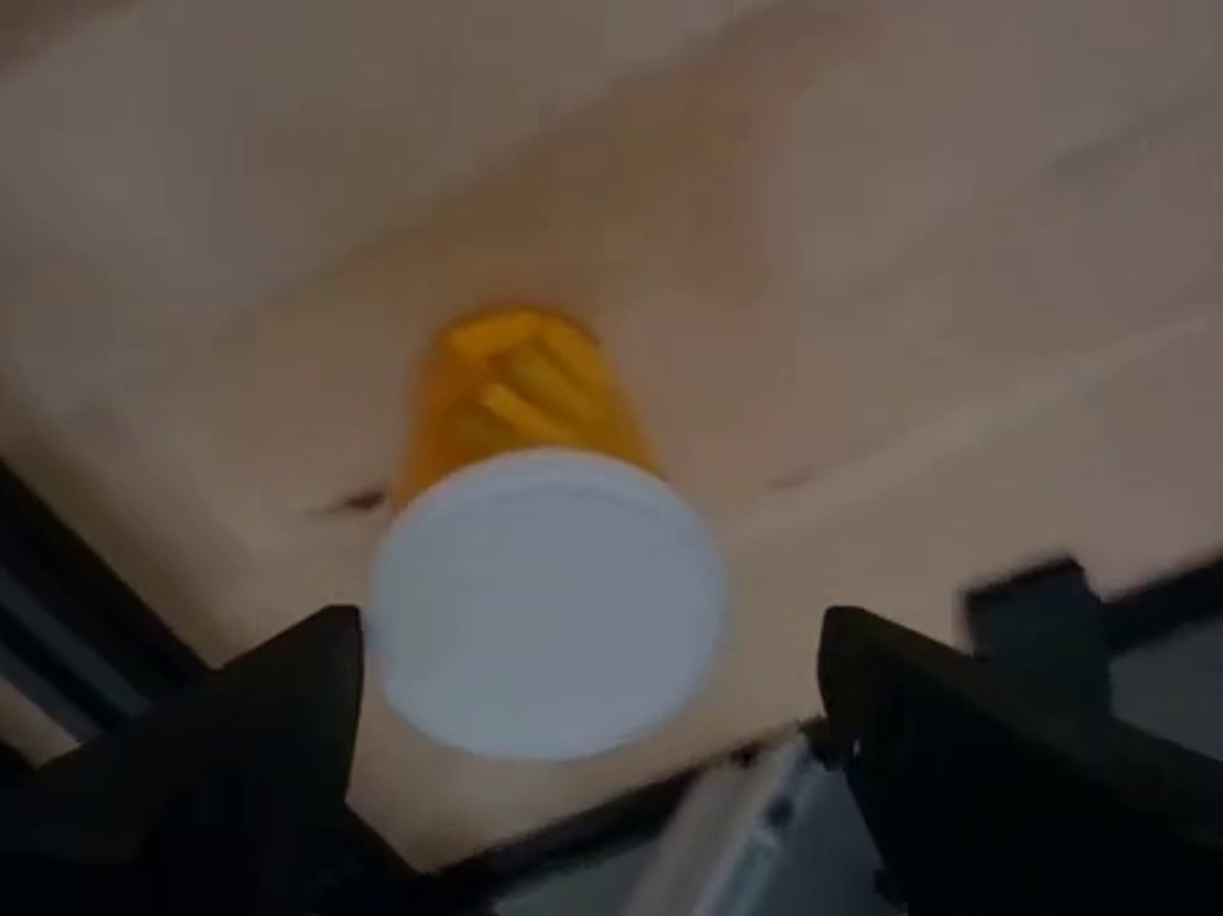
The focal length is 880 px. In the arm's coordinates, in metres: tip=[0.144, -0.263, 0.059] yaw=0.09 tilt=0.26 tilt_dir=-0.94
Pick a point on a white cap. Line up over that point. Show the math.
White cap: pixel (550, 580)
Spot straight below the gripper: (600, 642)
Error right in the image: about -0.006 m
Error up in the image: about 0.009 m
Image right, in the arm's axes = (cos(yaw), sin(yaw)) = (cos(0.09), sin(0.09)) = (0.996, 0.090)
Image up, in the arm's axes = (-sin(yaw), cos(yaw)) = (-0.090, 0.996)
Move = error right * image right + error up * image up = -0.006 * (0.996, 0.090) + 0.009 * (-0.090, 0.996) = (-0.007, 0.008) m
Target = tip + move = (0.144, -0.263) + (-0.007, 0.008) = (0.137, -0.255) m
Distance to move = sqrt((-0.007)^2 + 0.008^2) = 0.011 m
Lined up already (within 0.02 m)? 0.011 < 0.02, so yes
